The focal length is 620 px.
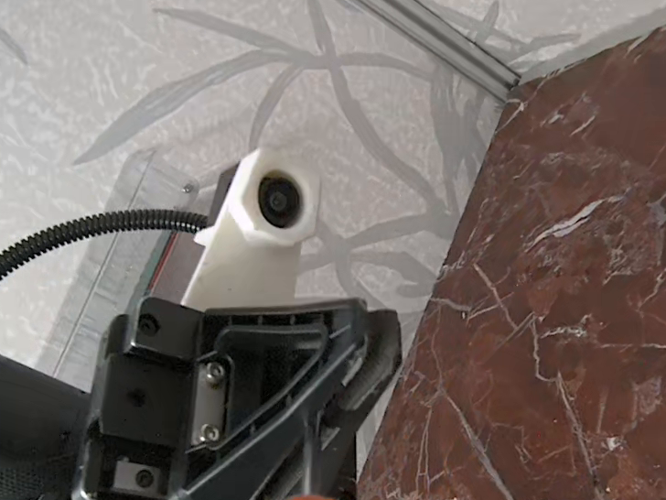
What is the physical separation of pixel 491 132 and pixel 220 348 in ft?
2.488

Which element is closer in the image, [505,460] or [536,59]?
[505,460]

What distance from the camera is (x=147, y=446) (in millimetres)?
207

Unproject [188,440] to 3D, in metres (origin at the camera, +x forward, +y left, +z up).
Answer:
(0.197, 0.047, -0.059)

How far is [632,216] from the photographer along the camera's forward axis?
52.6cm

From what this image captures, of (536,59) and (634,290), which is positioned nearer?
(634,290)

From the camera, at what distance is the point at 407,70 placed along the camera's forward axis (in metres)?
0.863

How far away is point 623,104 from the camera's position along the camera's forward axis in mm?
604

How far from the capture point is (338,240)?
0.834 m

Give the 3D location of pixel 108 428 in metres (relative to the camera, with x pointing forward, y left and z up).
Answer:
(0.202, 0.074, -0.056)

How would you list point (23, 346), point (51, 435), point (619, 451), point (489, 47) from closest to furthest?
1. point (51, 435)
2. point (619, 451)
3. point (23, 346)
4. point (489, 47)

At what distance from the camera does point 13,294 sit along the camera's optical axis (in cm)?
71.8

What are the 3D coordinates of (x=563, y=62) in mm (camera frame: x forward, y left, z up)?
(747, -269, 197)

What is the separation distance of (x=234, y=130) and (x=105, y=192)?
168mm

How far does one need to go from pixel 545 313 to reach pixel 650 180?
0.455ft

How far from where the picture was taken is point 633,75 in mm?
609

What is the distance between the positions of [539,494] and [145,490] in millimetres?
379

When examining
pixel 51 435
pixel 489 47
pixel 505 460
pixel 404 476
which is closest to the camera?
pixel 51 435

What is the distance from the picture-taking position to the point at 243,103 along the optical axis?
79.9cm

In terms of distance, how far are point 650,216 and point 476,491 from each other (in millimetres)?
272

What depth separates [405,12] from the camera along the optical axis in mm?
831

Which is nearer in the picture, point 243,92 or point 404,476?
point 404,476

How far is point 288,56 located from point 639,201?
0.465 m
